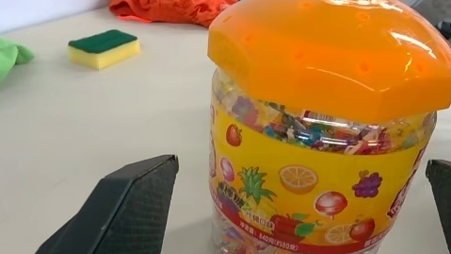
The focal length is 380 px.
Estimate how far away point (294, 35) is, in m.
0.152
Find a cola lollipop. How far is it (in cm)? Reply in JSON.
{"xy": [330, 203], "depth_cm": 17.7}
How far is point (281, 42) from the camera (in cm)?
15.0
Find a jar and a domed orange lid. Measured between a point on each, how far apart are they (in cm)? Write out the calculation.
Jar: at (332, 78), depth ≈ 14.4 cm
Domed orange lid: at (337, 49), depth ≈ 14.7 cm
Difference across the image ≈ 1.2 cm
Depth difference = 14.7 - 14.4 = 0.3 cm
Distance = √(difference across the image² + depth difference²) = √(1.2² + 0.3²) = 1.2 cm
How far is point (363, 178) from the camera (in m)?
0.171
